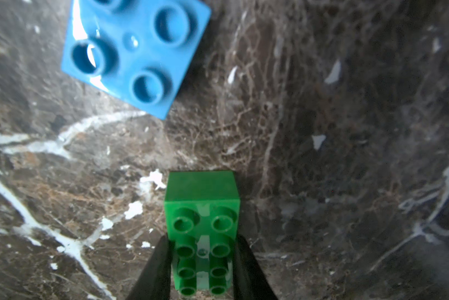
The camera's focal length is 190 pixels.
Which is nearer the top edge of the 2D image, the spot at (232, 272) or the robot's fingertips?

The robot's fingertips

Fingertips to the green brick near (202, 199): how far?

3.2 centimeters

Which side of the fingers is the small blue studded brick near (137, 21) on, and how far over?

Left by 1.6 centimeters

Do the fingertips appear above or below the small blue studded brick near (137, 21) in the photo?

Below

